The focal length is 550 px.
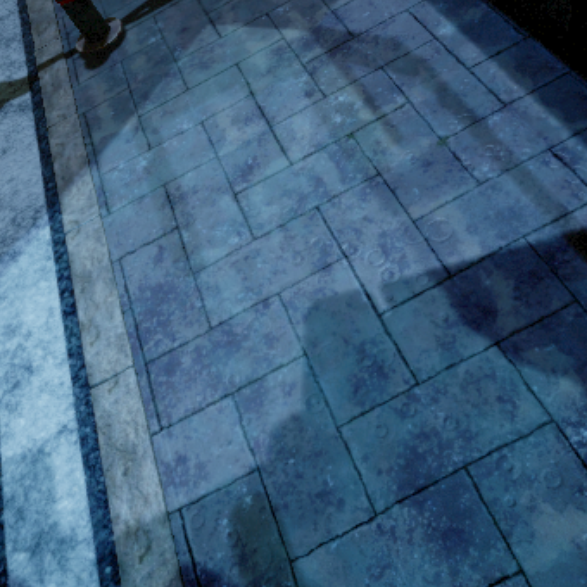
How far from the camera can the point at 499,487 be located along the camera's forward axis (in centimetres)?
221

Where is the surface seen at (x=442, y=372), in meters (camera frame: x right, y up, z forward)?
(0.69, -0.36, 2.52)

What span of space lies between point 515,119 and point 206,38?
2.66m

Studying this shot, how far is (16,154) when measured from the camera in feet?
15.0

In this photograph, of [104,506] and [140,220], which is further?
[140,220]

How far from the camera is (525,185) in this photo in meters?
2.84

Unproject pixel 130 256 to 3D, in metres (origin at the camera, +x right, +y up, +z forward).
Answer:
(-1.02, 0.24, 3.56)

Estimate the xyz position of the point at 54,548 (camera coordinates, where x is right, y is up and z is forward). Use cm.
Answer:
(-114, -122, 276)

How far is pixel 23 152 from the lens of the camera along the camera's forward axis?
4570 millimetres

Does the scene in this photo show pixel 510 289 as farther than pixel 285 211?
No

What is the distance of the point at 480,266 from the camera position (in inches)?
106

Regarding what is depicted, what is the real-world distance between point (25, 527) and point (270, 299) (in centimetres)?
167

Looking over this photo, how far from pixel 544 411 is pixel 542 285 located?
2.00 ft

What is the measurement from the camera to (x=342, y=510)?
2.38 meters

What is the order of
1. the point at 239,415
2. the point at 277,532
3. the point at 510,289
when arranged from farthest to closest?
the point at 239,415
the point at 510,289
the point at 277,532

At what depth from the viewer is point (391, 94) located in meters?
3.50

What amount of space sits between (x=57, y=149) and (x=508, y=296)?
3539 mm

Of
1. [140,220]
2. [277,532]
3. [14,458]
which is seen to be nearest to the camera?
[277,532]

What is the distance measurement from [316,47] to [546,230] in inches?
88.4

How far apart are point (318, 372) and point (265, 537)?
2.55 ft

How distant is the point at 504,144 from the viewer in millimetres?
3013

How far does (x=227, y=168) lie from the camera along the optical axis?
367 cm

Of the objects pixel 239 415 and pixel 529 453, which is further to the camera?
pixel 239 415
